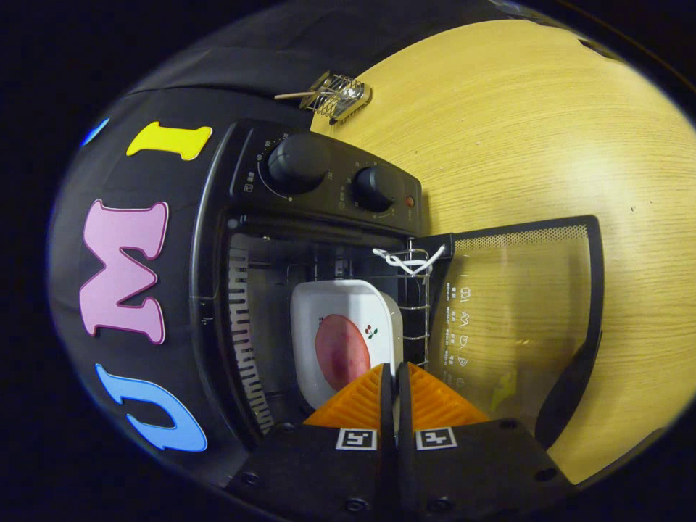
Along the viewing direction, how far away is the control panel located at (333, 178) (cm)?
About 14.1 cm
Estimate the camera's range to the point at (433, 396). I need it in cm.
About 9.3 cm
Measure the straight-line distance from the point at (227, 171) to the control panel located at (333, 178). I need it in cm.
About 6.6 cm
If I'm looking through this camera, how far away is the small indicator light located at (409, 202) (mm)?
About 179 mm
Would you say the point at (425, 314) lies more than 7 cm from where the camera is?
Yep
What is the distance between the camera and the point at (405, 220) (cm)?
About 17.6 cm
